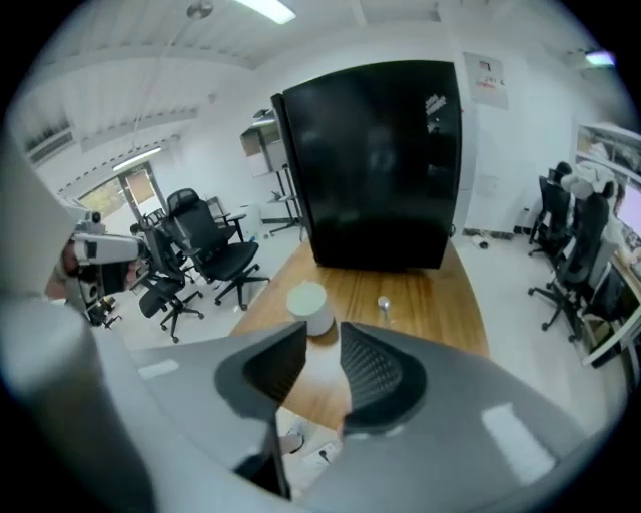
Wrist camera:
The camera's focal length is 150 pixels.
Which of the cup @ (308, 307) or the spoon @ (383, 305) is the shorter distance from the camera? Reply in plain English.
Of the cup @ (308, 307) and the spoon @ (383, 305), the one in front from the camera's view is the cup.

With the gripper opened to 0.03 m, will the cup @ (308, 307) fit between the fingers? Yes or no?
no

